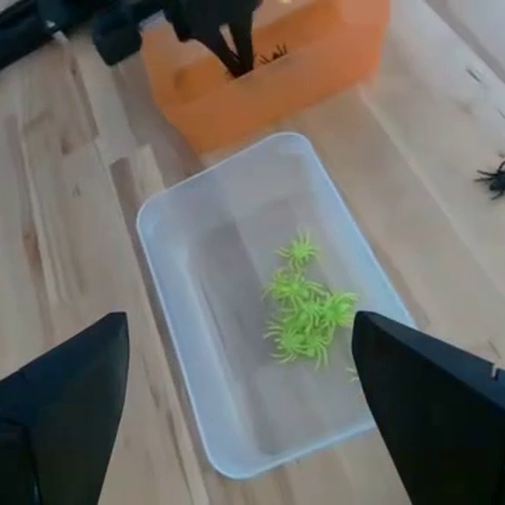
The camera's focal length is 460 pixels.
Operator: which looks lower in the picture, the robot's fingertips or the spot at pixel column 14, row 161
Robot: The robot's fingertips.
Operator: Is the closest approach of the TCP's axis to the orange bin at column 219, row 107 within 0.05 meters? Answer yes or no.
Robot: Yes.
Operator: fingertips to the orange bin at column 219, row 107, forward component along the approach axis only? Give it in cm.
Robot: Around 27.5 centimeters.
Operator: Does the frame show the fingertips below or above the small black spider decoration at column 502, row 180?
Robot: Below.
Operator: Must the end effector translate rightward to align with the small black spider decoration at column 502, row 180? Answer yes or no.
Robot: Yes.
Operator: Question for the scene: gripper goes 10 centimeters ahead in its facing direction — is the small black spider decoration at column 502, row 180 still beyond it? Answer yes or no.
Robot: Yes.
